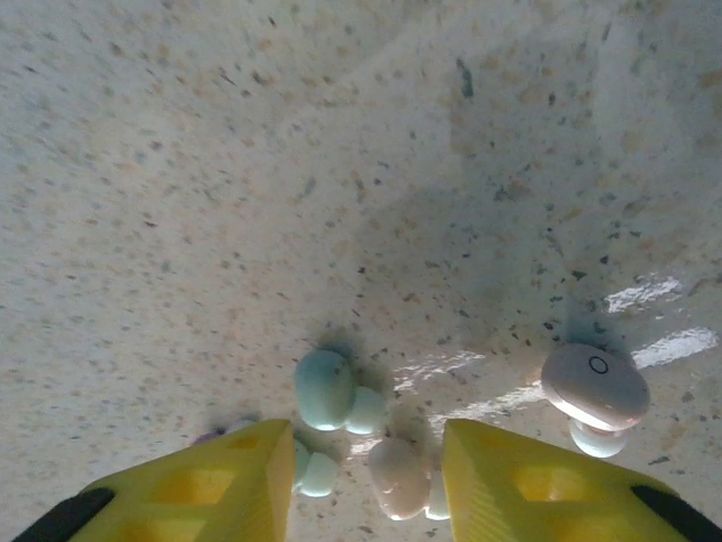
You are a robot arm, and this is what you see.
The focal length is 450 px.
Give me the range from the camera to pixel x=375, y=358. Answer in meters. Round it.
0.12 meters.
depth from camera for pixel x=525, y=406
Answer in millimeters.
110 millimeters.
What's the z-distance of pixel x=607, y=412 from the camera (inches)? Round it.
4 inches.
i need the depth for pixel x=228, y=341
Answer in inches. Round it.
5 inches.
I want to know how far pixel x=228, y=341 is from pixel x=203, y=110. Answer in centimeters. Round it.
6 centimeters.
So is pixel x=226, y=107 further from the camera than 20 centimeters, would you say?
No.
